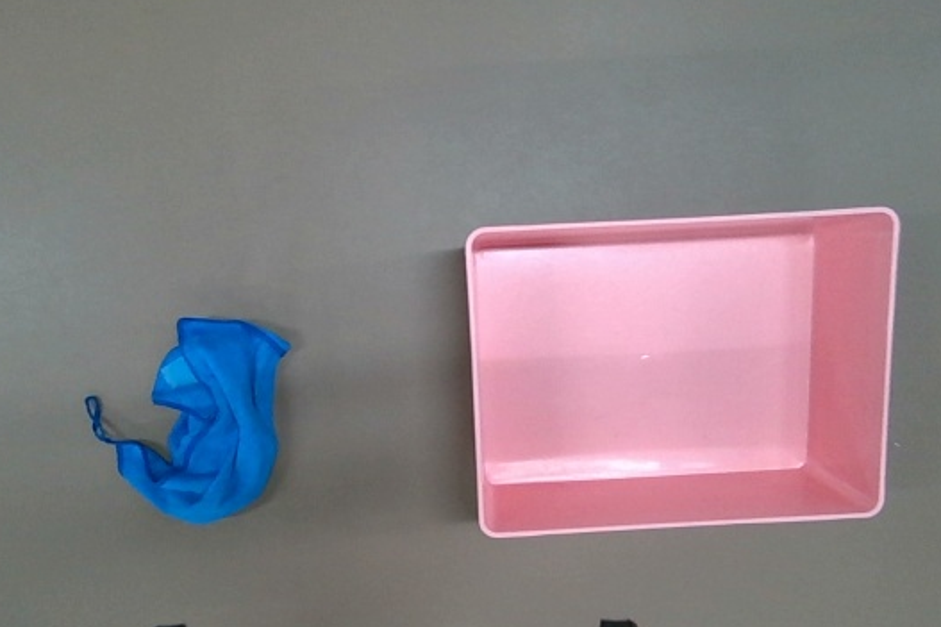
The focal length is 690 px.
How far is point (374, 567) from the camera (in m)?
0.66
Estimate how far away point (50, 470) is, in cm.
65.1
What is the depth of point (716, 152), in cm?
59.3
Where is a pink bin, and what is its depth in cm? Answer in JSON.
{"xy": [681, 372], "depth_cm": 62.6}
